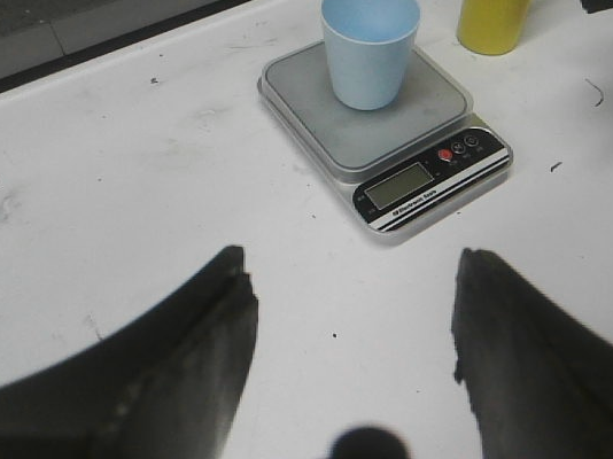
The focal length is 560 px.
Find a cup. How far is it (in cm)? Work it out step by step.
Position in the image: (370, 17)
Endpoints: (325, 45), (412, 45)
Size in the image = 412 − 325 = 87 px
Physical size ≈ 6.5 cm
Distance from the camera = focal length × physical size / size in the image = 560 × 6.5 / 87 = 41.8 cm
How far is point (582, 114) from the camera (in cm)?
52.8
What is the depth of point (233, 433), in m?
0.344
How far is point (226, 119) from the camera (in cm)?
50.6
